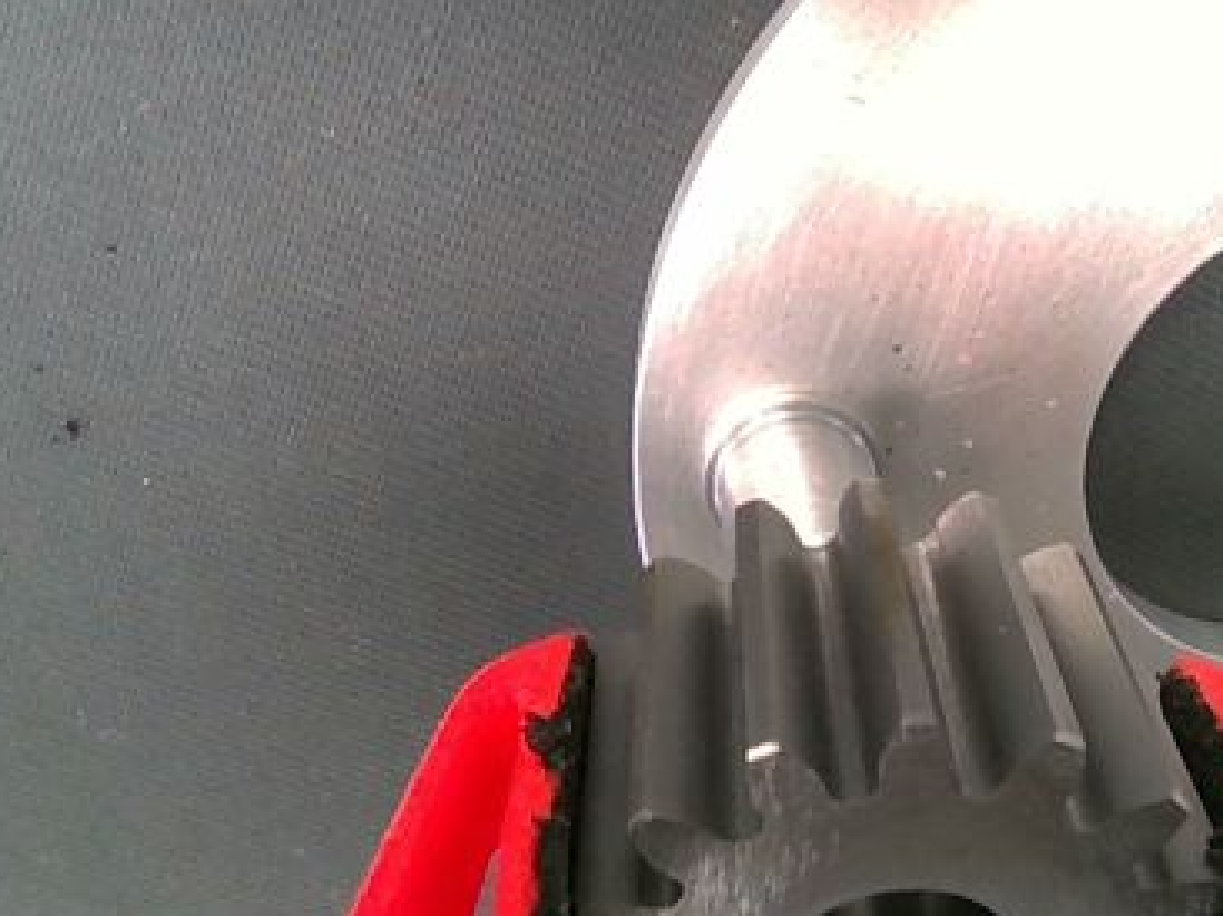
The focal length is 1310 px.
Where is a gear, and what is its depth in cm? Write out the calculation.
Pixel: (890, 850)
Endpoints: (586, 824), (1197, 824)
Size in the image = 1197 − 586 = 611 px
True size ≈ 3.7 cm
Depth = focal length × true size ÷ size in the image = 1310 × 3.7 ÷ 611 = 7.9 cm
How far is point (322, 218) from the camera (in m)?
0.12
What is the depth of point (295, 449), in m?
0.13
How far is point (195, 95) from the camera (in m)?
0.11
